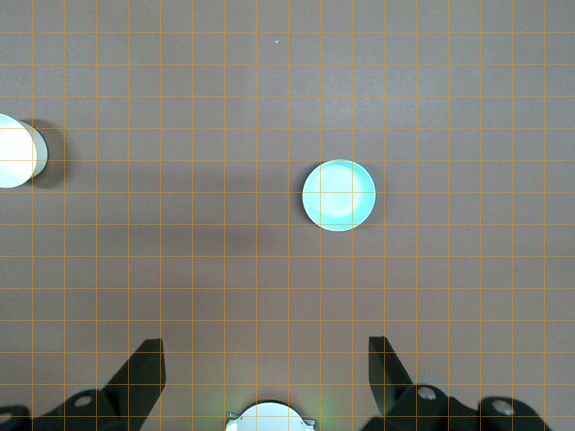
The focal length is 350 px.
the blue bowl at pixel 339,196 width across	12.3 cm
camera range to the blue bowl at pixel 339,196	60.7 cm
